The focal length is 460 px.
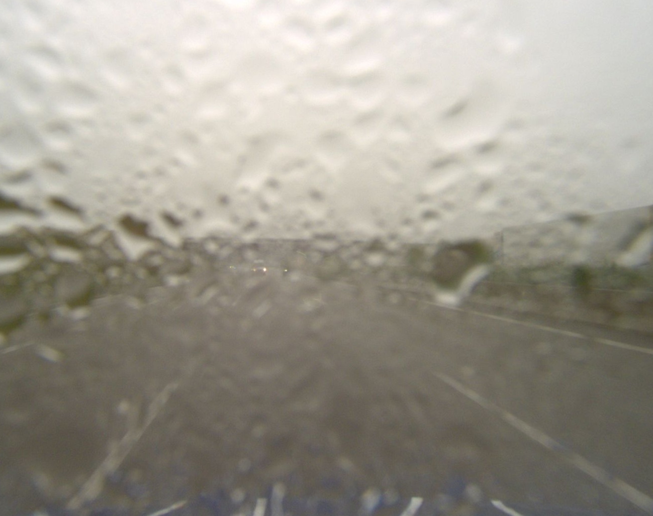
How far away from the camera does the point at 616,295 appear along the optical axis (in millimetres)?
11700

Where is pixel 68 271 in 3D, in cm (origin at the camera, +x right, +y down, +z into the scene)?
(-1959, 99, 3186)

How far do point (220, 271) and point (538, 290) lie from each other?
11254mm

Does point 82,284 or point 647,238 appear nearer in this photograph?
point 647,238

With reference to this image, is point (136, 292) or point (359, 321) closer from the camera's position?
point (359, 321)

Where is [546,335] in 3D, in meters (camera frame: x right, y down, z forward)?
(4.55, 1.66, 10.49)

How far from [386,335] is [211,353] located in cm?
410

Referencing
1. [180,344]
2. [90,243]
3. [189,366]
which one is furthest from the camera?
[90,243]

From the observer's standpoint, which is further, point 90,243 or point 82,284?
point 90,243

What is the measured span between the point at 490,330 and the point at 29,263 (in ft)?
93.6

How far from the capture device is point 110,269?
1590 inches

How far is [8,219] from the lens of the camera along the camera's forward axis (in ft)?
121

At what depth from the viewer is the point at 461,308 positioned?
16.0 metres

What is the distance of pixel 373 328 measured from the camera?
1171cm

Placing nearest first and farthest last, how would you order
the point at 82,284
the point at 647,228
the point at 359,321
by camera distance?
the point at 359,321 < the point at 647,228 < the point at 82,284

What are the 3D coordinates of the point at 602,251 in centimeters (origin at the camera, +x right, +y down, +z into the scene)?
(1458, -29, 2736)

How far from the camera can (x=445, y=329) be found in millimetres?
11362

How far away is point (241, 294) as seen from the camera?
24.7m

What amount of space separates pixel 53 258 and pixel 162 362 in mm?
30979

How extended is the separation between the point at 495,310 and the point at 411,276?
9494mm

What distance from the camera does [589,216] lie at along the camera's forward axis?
28245mm

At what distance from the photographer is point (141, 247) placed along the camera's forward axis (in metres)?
71.0

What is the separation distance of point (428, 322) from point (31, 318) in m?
13.4
